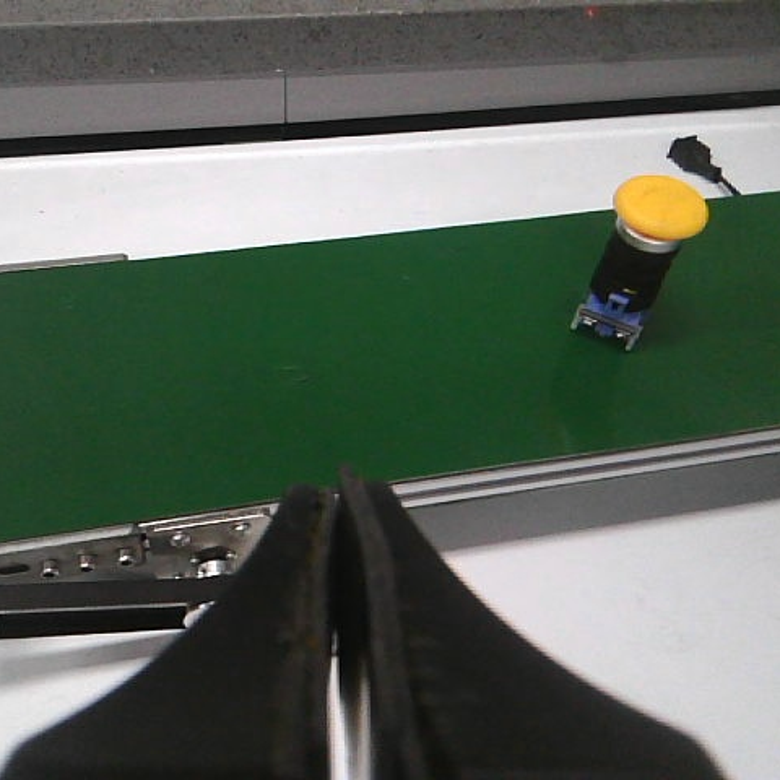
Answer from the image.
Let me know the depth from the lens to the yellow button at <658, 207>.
Roughly 0.320 m.
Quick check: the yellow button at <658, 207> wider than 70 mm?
No.
